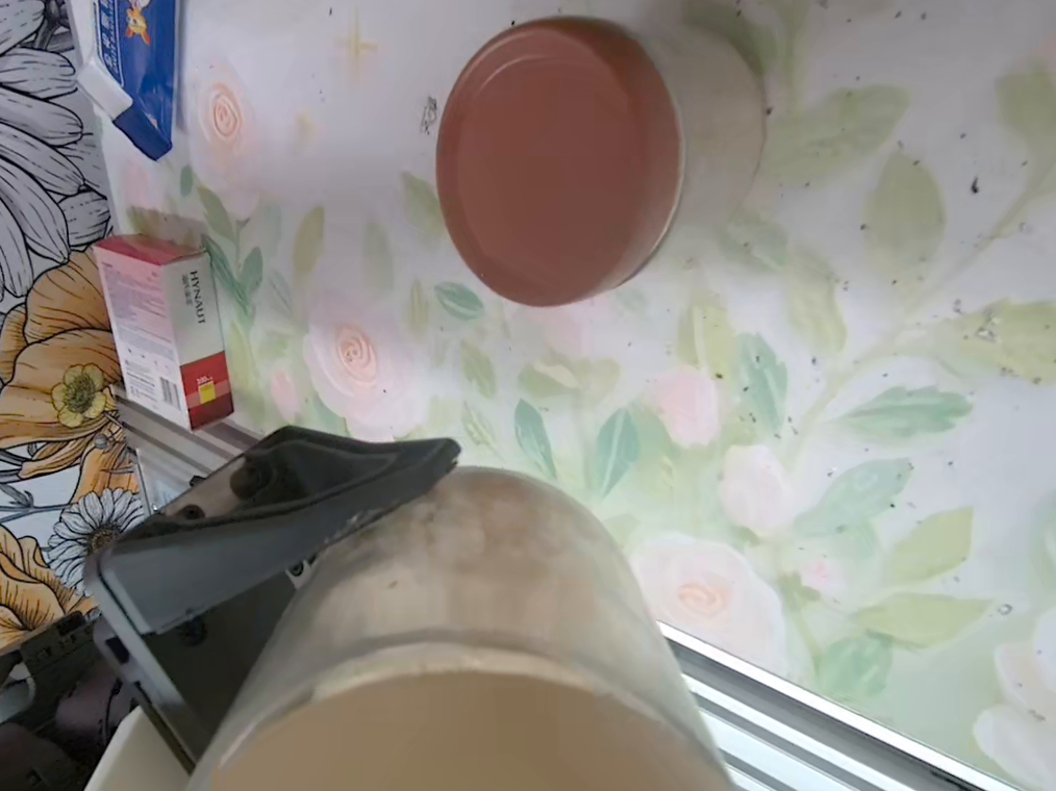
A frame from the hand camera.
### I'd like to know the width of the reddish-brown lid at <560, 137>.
8.2 centimetres.

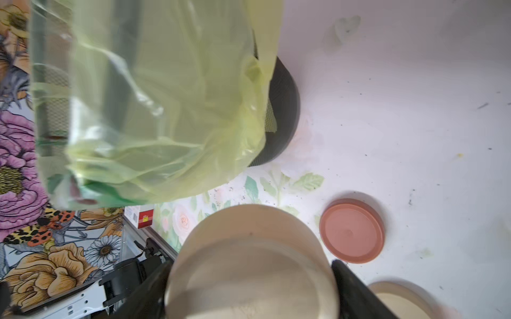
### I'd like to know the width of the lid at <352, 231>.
8.4 centimetres.

